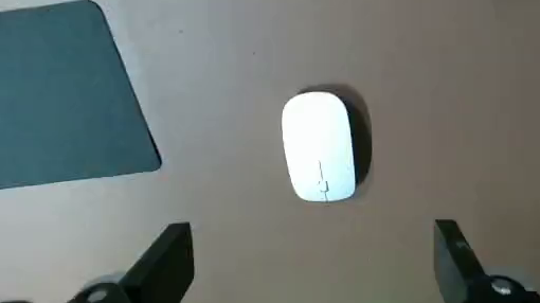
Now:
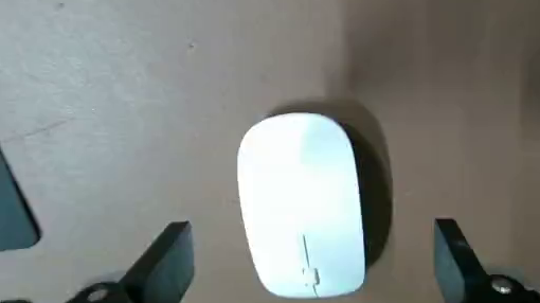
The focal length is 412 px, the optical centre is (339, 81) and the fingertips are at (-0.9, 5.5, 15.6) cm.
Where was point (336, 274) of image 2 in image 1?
[338, 186]
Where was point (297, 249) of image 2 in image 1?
[315, 169]
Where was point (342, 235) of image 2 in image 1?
[342, 163]
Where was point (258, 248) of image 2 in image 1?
[293, 168]
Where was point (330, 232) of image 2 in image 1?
[335, 161]
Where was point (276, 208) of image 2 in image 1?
[304, 145]
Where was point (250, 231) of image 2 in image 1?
[288, 158]
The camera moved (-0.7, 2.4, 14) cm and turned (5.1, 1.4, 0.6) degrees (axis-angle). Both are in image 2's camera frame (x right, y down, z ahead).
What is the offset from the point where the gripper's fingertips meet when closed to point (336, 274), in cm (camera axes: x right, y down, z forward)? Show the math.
Match in image 1: (338, 186)
Lens distortion: small
With the camera's turn undone = (338, 186) rotated by (-5.1, -1.4, -0.6) degrees = (329, 226)
Parallax in y = 226 - 274 = -48 px
Pixels from centre = 226 - 81 = 145 px
Depth = (focal length * move down - pixels from centre * move ahead) / parallax = (412 * 2.4 - 145 * 14) / (-48) = (988.8 - 2030) / (-48) = -1041.2 / (-48) = 21.7 cm
Right of the camera = (x - centre x) * depth / focal length = (336 - 339) * 21.7 / 412 = -0.2 cm
Down from the camera = (y - centre y) * depth / focal length = (274 - 81) * 21.7 / 412 = 10.2 cm
Offset = (right, down, depth) - fingertips = (-0.2, 10.2, 21.7) - (-0.9, 5.5, 15.6) = (0.7, 4.7, 6.1) cm
Would the fingertips close on that exact spot? no
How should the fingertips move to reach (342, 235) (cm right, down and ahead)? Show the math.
Match in image 1: (342, 163)
Lens distortion: small
With the camera's turn undone = (342, 163) rotated by (-5.1, -1.4, -0.6) degrees = (333, 202)
Parallax in y = 202 - 235 = -33 px
Pixels from centre = 202 - 81 = 121 px
Depth = (focal length * move down - pixels from centre * move ahead) / parallax = (412 * 2.4 - 121 * 14) / (-33) = (988.8 - 1694) / (-33) = -705.2 / (-33) = 21.4 cm
Right of the camera = (x - centre x) * depth / focal length = (342 - 339) * 21.4 / 412 = 0.2 cm
Down from the camera = (y - centre y) * depth / focal length = (235 - 81) * 21.4 / 412 = 8.0 cm
Offset = (right, down, depth) - fingertips = (0.2, 8.0, 21.4) - (-0.9, 5.5, 15.6) = (1.1, 2.5, 5.8) cm
Would the fingertips close on that exact spot? no
